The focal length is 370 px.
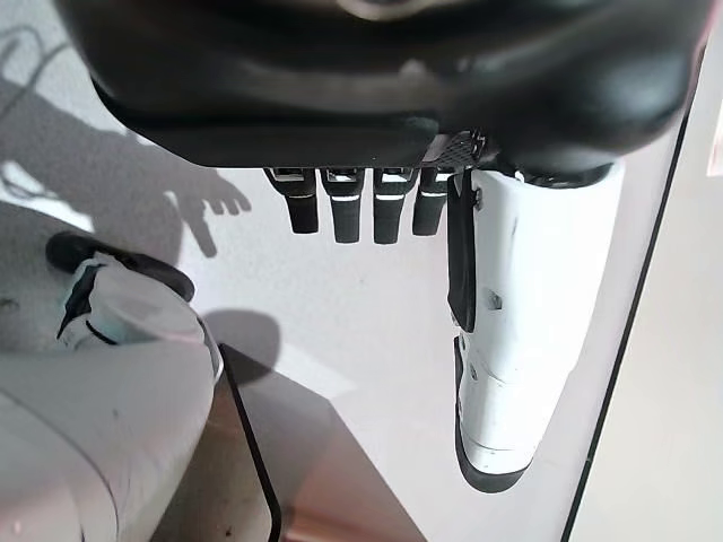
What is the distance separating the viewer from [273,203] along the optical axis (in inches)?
25.05
